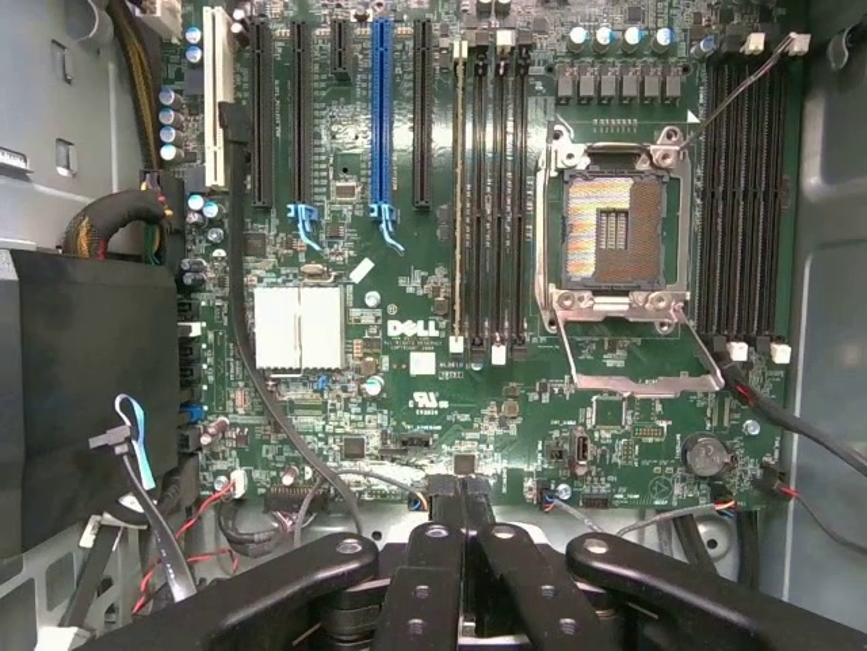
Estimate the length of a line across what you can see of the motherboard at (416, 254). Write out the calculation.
True size ≈ 31.0 cm
Edge pixels: (186, 254), (791, 254)
Size in the image = 791 - 186 = 605 px
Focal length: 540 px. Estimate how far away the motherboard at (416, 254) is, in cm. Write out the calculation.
Depth = focal length × true size / size in the image = 540 × 31.0 / 605 = 27.7 cm
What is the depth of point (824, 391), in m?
0.25
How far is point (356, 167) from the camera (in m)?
0.27
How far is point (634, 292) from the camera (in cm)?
26.8
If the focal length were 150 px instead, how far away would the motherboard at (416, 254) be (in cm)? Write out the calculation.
Depth = focal length × true size / size in the image = 150 × 31.0 / 605 = 7.7 cm
